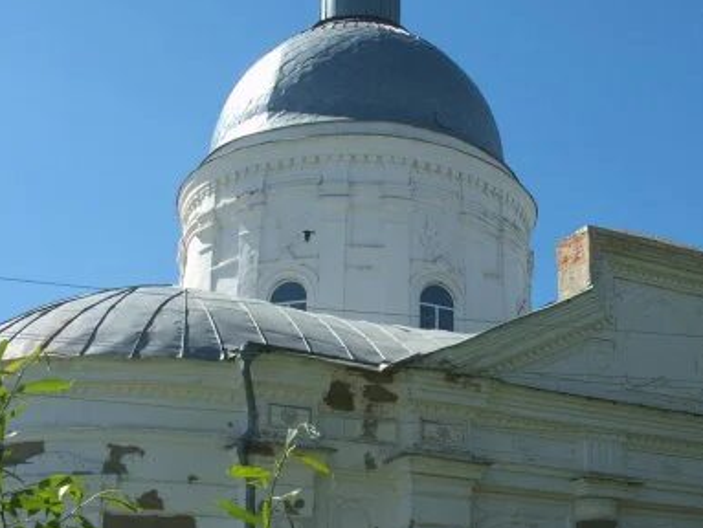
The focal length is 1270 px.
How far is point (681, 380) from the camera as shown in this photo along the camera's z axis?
17.2 meters

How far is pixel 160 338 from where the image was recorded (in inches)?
594

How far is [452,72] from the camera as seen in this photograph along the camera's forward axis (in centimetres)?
2423

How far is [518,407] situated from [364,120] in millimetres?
8356

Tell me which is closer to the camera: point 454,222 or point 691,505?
point 691,505

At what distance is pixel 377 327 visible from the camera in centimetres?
1760

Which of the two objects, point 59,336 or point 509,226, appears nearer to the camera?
point 59,336

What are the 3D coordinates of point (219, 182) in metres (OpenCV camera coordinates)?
(-2.36, -1.46, 23.24)

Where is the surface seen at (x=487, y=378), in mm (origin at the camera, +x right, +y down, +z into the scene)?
(1669, 1411, 15448)

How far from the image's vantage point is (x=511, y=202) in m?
23.5

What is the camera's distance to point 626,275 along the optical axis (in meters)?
17.3

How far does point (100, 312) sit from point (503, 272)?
898 centimetres

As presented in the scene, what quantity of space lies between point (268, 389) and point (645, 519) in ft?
17.8

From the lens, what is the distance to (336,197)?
21945mm

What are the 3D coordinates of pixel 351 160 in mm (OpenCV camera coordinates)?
(14, -1798, 22194)

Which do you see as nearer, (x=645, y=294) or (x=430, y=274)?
(x=645, y=294)

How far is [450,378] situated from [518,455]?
140 cm

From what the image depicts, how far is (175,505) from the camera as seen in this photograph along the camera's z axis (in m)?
14.0

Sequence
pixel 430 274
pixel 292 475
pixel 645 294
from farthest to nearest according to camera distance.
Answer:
pixel 430 274 → pixel 645 294 → pixel 292 475

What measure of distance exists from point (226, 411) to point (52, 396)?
1914 mm

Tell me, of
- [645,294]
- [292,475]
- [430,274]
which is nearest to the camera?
[292,475]

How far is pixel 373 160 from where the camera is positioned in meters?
22.2

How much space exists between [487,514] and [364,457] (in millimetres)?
1756
